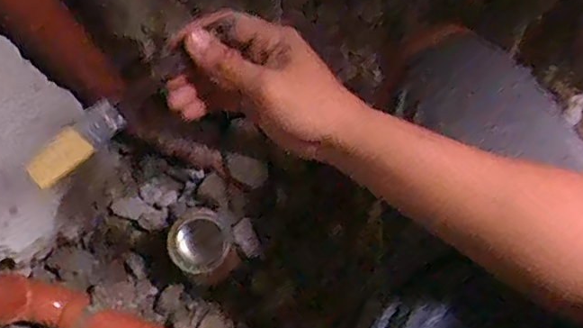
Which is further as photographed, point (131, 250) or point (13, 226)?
point (131, 250)

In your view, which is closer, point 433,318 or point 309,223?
point 433,318

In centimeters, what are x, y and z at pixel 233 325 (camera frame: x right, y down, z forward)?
(-8.2, 22.9, 78.2)

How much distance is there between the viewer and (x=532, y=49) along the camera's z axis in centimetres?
78.4

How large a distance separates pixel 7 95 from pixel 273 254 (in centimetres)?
44.3

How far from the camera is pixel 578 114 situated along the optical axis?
69.1cm

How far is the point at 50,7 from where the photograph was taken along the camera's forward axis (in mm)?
493

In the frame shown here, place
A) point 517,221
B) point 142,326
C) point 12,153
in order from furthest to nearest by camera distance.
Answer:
point 142,326, point 12,153, point 517,221

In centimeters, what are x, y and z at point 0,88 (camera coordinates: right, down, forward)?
(-24.6, -6.4, 46.5)

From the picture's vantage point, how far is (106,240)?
828 millimetres

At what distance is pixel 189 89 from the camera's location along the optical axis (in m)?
0.405

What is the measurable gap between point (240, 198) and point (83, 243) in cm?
24.3

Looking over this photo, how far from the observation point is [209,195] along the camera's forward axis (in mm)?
839

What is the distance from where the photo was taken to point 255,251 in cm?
80.0

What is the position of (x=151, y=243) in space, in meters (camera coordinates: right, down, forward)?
(-0.213, 0.121, 0.840)

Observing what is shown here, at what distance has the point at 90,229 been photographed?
822mm

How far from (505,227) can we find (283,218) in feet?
1.457

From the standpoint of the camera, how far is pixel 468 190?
0.386 m

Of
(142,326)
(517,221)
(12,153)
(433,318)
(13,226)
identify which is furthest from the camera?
(142,326)

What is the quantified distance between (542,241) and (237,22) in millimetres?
262

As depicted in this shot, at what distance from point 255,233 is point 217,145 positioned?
141 mm

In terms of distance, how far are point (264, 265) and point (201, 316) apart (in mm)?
114

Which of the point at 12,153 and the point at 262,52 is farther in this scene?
the point at 12,153
